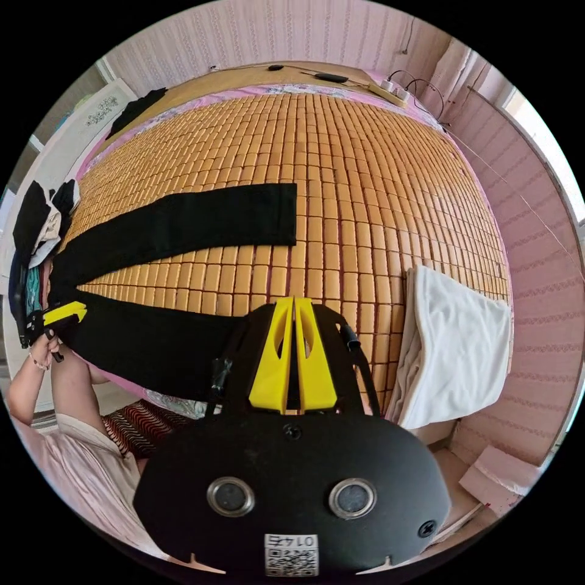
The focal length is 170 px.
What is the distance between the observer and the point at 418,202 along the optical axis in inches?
10.18

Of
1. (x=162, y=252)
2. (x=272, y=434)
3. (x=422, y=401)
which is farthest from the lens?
(x=162, y=252)

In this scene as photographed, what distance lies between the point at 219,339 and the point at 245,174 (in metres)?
0.293

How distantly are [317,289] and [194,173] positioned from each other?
13.87 inches

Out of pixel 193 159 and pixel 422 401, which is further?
pixel 193 159

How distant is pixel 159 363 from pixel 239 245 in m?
0.230

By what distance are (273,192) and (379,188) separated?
19.7 cm

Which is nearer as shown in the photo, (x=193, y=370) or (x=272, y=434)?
(x=272, y=434)

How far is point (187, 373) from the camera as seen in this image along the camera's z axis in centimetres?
21.1

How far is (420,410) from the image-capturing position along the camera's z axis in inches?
7.05

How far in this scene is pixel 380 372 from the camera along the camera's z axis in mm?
212

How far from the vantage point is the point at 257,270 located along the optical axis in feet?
0.774

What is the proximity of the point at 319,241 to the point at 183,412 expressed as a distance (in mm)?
363

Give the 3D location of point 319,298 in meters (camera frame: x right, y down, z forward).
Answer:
(0.034, 0.001, 0.230)

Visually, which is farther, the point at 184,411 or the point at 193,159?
the point at 193,159

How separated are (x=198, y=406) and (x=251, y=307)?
18.5 centimetres

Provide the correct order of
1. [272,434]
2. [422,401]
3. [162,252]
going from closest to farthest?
[272,434] < [422,401] < [162,252]

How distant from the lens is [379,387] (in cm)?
20.9

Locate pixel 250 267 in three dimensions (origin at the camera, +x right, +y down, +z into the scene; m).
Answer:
(-0.063, -0.044, 0.237)

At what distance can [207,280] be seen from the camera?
0.234 meters

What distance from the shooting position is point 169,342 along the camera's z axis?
0.217 metres

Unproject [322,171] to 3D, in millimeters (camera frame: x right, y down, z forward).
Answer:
(53, -233, 263)

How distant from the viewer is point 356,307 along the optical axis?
22.6cm
